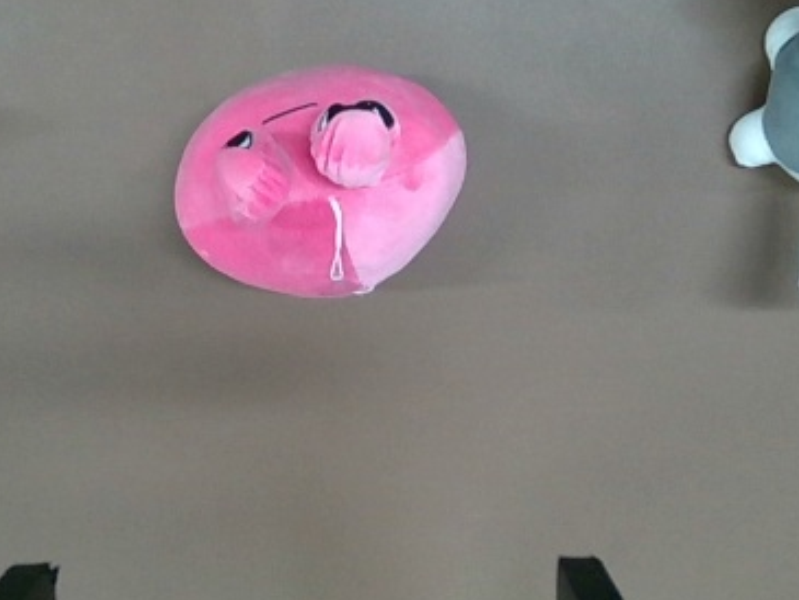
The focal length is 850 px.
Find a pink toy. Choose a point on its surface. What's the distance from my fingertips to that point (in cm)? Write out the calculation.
Where the fingertips would meet: at (308, 574), depth ~ 16.4 cm
Pink toy: at (318, 180), depth ~ 47.8 cm
Ahead = object depth - fingertip depth = 47.8 - 16.4 = 31.4 cm
Right of the fingertips ~ -1.5 cm
Down from the fingertips ~ -10.8 cm
Straight-line distance = sqrt(ahead**2 + right**2 + down**2) = sqrt(31.4**2 + (-1.5)**2 + (-10.8)**2) = 33.2 cm
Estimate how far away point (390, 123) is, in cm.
46.3
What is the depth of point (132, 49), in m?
0.615
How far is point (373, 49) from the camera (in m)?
0.608
